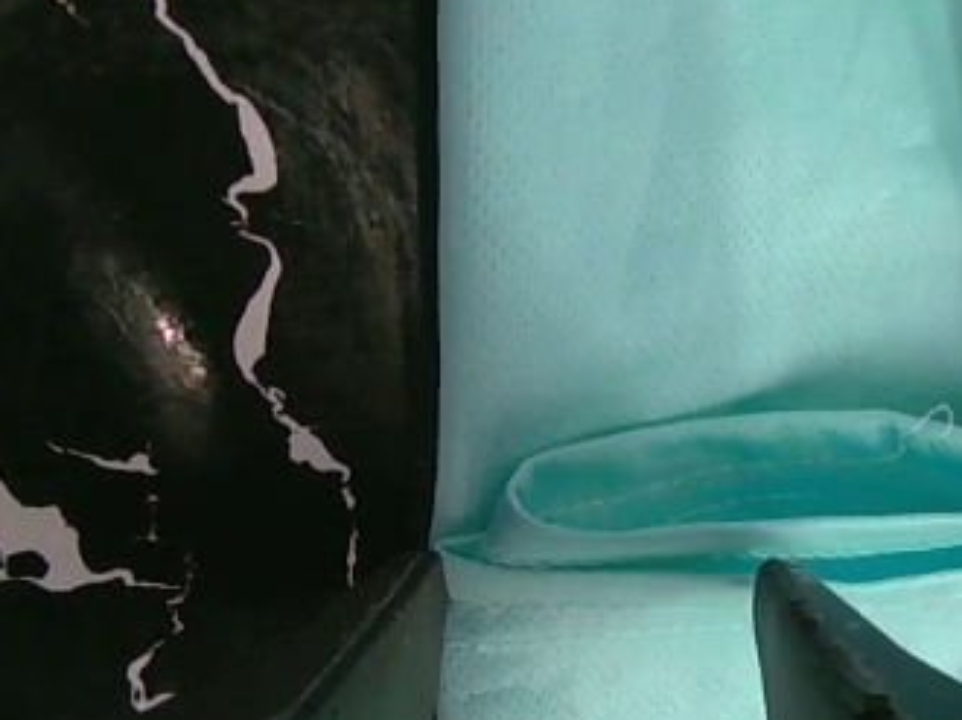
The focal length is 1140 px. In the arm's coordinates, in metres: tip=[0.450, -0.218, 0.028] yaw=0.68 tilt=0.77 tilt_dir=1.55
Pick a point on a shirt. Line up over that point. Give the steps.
Shirt: at (838, 173)
Where the gripper would land: (572, 577)
Offset right in the image ~ 0.043 m
Offset up in the image ~ 0.053 m
Image right, in the arm's axes = (cos(yaw), sin(yaw)) = (cos(0.68), sin(0.68)) = (0.778, 0.629)
Image up, in the arm's axes = (-sin(yaw), cos(yaw)) = (-0.629, 0.778)
Move = offset right * image right + offset up * image up = 0.043 * (0.778, 0.629) + 0.053 * (-0.629, 0.778) = (0.000, 0.068) m
Target = tip + move = (0.450, -0.218) + (0.000, 0.068) = (0.450, -0.150) m
Length of the move = sqrt(0.000**2 + 0.068**2) = 0.068 m
Lined up to begin with (within 0.02 m)? 0.068 >= 0.02, so no
